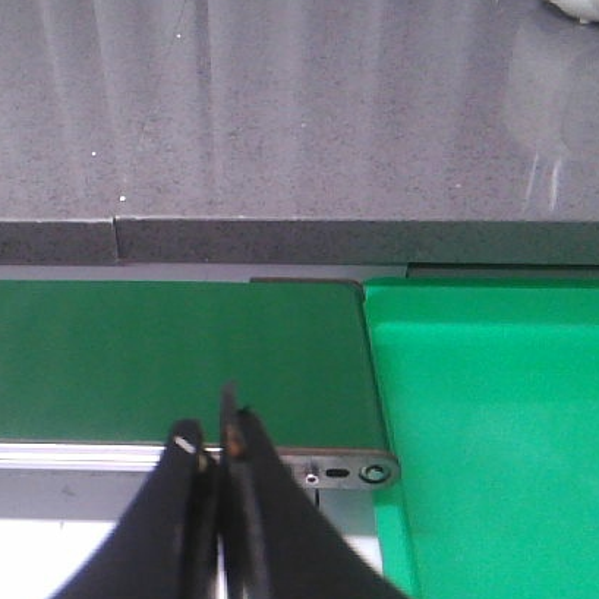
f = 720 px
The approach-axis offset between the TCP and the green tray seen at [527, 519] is 10.0 inches.
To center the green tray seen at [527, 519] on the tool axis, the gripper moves 7.3 inches to the right and 8.4 inches down.
